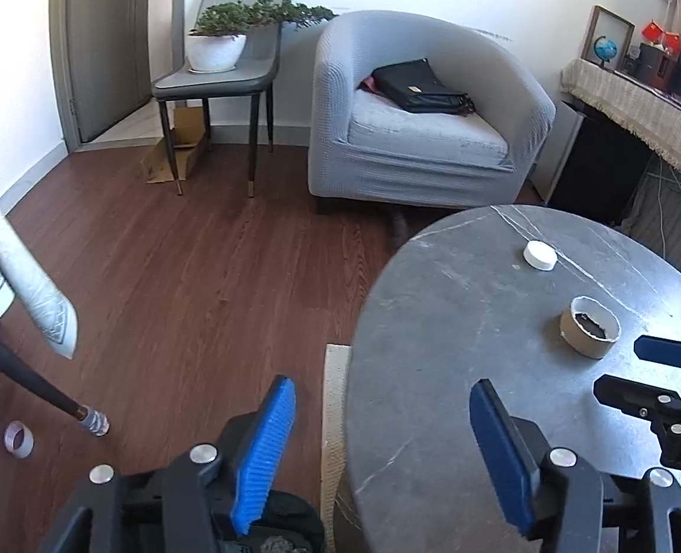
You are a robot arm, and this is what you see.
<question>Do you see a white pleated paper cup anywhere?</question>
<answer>nope</answer>
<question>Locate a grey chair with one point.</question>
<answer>[233, 77]</answer>
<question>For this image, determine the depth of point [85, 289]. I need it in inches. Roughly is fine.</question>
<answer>36 inches</answer>
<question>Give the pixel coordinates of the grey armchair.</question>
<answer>[417, 119]</answer>
